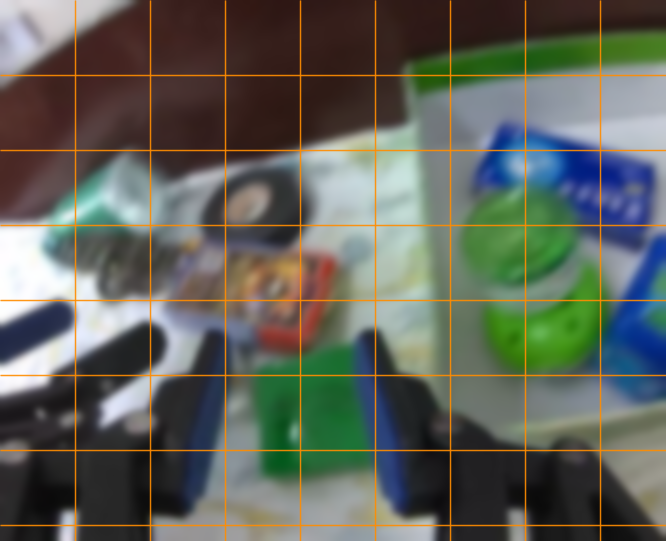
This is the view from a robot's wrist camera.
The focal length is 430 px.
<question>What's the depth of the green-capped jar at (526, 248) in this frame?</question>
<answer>13.4 cm</answer>
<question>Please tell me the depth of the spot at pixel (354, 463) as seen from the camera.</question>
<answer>17.5 cm</answer>
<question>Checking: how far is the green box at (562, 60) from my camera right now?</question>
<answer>21.1 cm</answer>
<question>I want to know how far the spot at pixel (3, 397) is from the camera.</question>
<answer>11.2 cm</answer>
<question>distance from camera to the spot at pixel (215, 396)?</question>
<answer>9.4 cm</answer>
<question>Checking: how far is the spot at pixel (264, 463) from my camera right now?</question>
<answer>18.4 cm</answer>
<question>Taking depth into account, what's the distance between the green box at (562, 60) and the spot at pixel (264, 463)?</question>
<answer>27.3 cm</answer>
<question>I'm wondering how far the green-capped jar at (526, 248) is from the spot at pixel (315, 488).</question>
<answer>14.3 cm</answer>
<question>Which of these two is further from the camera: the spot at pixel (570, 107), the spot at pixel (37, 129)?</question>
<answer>The spot at pixel (37, 129)</answer>
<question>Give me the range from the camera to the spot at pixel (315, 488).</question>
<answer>18.9 cm</answer>
